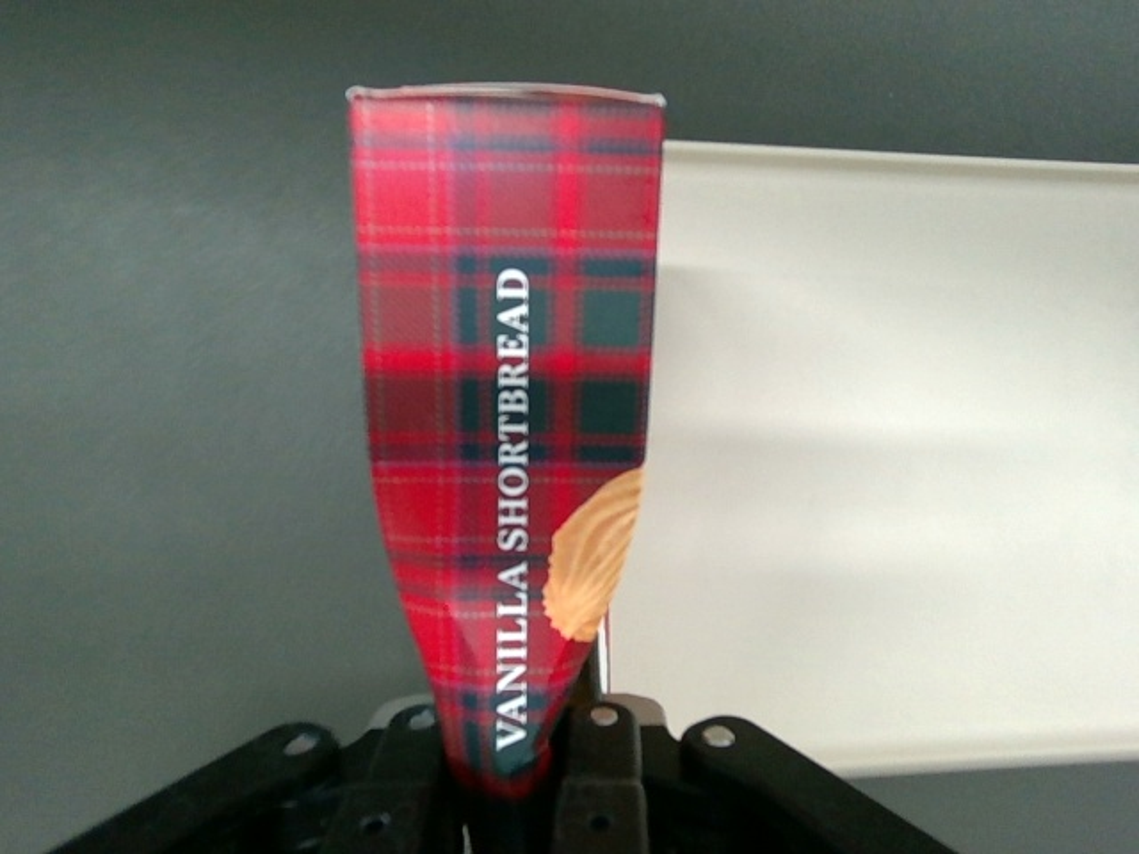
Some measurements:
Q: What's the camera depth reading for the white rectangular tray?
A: approximately 30.0 cm
